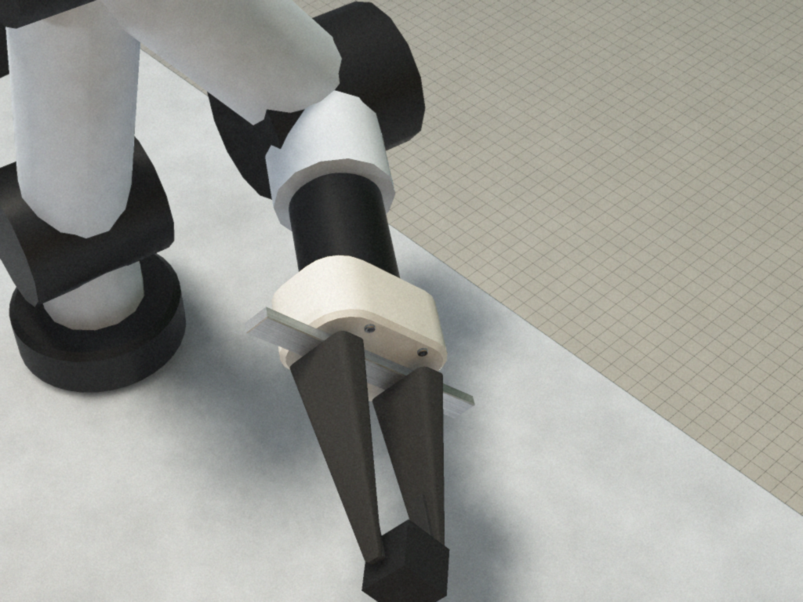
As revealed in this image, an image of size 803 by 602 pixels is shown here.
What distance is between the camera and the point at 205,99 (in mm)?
1021

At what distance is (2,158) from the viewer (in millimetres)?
974

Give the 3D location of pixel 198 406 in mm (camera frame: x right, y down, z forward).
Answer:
(-120, 62, 812)

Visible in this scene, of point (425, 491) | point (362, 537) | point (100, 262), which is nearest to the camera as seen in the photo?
point (362, 537)

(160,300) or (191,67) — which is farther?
(160,300)

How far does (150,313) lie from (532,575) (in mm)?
274

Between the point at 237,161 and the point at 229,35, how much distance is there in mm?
123

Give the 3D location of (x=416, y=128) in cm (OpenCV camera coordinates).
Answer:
(0.8, -9.0, 71.9)

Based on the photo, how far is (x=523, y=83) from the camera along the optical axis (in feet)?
6.891

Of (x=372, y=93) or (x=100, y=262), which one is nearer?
(x=372, y=93)

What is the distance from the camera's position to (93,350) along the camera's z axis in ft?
2.613

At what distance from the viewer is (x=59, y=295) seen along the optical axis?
77.8cm

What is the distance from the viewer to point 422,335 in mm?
614

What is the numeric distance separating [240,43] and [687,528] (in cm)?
35.6

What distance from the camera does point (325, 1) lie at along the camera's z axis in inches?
89.05

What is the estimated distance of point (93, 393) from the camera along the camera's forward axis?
82.0cm

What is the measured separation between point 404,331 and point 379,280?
2.6cm
